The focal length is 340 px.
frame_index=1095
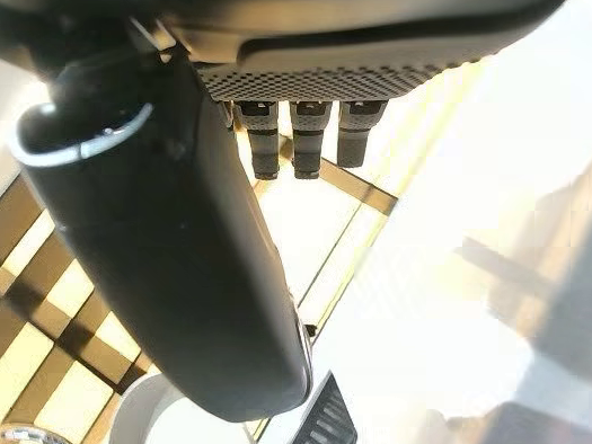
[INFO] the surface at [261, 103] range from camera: 5.1 inches
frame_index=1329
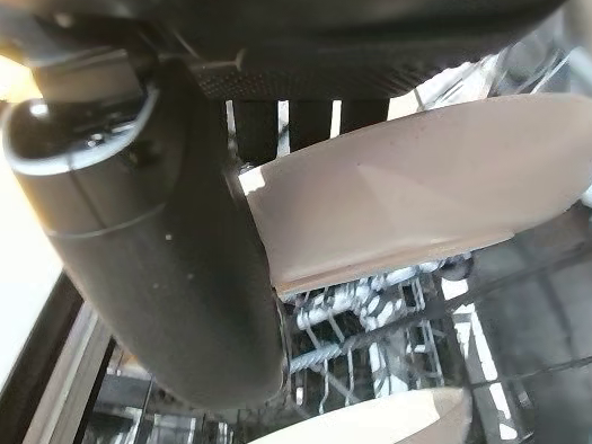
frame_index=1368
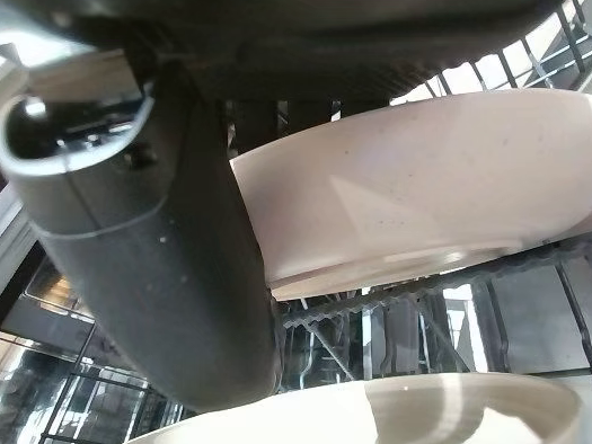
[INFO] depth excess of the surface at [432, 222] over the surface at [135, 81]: 1.6 inches
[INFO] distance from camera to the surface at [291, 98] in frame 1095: 3.3 inches
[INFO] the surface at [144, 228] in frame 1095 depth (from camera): 1.9 inches
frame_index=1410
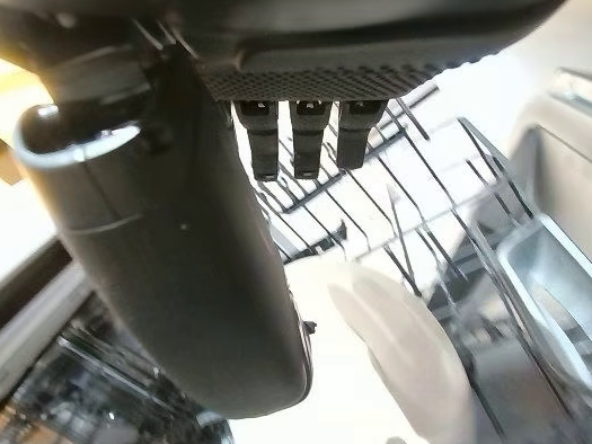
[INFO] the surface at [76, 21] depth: 1.8 inches
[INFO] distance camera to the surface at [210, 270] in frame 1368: 2.6 inches
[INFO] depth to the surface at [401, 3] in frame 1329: 1.9 inches
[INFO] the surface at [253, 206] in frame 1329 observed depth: 3.2 inches
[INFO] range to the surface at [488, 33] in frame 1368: 2.4 inches
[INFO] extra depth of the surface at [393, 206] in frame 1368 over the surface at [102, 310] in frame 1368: 0.9 inches
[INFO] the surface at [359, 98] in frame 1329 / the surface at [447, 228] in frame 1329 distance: 1.5 inches
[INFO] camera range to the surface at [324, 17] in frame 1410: 2.1 inches
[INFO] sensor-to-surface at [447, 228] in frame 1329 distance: 3.5 inches
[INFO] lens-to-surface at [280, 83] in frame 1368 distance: 2.8 inches
